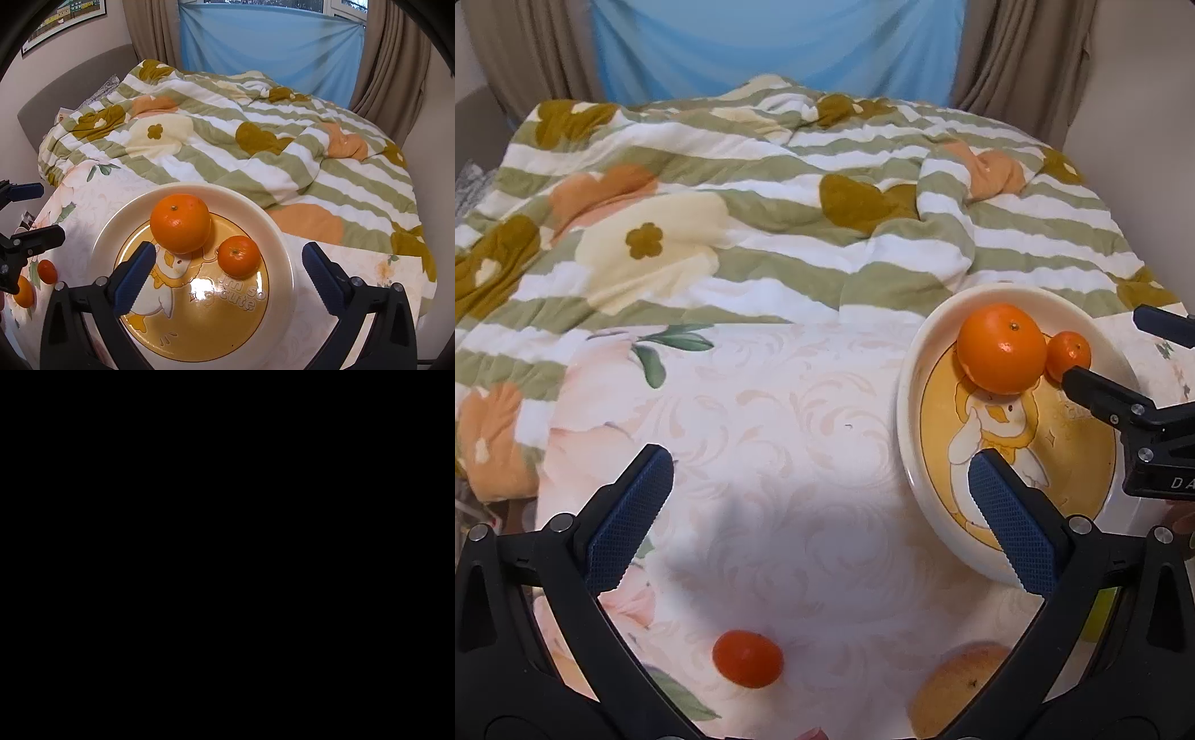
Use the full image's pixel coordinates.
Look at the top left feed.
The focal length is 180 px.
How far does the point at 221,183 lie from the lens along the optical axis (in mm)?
409

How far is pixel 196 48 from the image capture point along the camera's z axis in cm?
101.7

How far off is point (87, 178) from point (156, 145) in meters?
0.35

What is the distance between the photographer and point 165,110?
0.67 m

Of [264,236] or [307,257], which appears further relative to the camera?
[264,236]

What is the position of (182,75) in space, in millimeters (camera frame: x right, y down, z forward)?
(-233, -613, 727)

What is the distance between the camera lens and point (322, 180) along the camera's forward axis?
0.47m

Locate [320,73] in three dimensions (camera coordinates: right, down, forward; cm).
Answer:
(63.3, -82.9, 85.9)

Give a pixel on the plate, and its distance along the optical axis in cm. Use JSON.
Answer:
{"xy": [237, 311], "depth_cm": 13.3}

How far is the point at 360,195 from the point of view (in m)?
0.43

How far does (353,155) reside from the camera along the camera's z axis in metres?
0.53

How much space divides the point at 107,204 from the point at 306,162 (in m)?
0.46

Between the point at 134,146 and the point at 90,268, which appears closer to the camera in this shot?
the point at 90,268

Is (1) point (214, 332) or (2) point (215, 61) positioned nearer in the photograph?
(1) point (214, 332)

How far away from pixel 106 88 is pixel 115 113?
0.51 m

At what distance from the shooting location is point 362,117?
80.8 centimetres

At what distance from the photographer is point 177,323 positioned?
0.12 metres

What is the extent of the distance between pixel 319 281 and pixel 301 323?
92 mm
